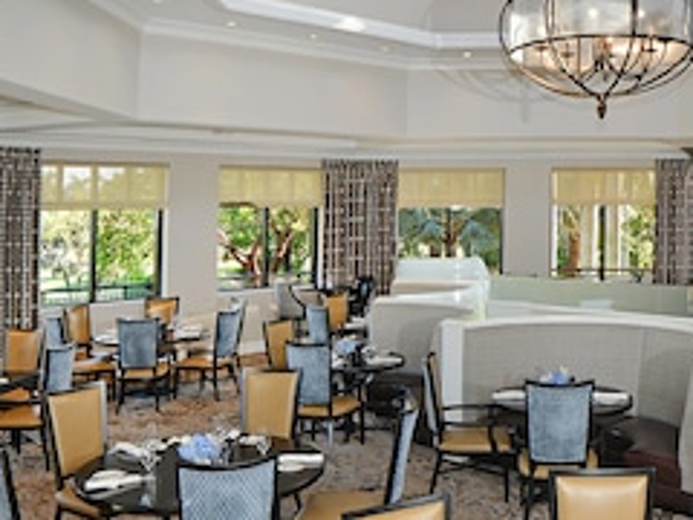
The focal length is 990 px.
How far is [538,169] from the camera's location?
1544cm

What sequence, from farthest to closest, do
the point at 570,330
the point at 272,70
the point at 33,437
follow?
the point at 272,70 > the point at 33,437 > the point at 570,330

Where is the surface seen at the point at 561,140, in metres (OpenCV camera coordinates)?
(3.07, -1.69, 13.93)

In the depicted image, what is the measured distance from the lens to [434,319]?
404 inches

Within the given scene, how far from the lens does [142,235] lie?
48.4 feet

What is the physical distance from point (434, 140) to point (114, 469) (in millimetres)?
9550

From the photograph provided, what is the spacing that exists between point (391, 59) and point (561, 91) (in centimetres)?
662

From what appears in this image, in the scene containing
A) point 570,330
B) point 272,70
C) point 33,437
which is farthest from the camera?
point 272,70

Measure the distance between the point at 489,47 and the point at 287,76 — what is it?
259 centimetres

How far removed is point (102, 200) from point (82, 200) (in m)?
0.27

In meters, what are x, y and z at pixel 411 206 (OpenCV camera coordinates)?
(1.10, -0.84, 16.20)

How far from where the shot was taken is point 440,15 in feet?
43.2

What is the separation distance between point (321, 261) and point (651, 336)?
333 inches

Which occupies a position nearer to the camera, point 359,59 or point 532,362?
point 532,362

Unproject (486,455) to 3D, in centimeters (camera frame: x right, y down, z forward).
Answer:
(102, 141, 696)

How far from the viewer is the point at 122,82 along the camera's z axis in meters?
11.1

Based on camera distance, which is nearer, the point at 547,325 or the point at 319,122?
the point at 547,325

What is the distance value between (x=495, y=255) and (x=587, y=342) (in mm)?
7650

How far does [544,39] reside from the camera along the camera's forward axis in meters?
6.97

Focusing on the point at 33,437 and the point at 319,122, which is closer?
the point at 33,437

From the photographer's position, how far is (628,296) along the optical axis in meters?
8.52

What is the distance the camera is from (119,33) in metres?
11.0

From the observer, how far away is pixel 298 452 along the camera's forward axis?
5.84m
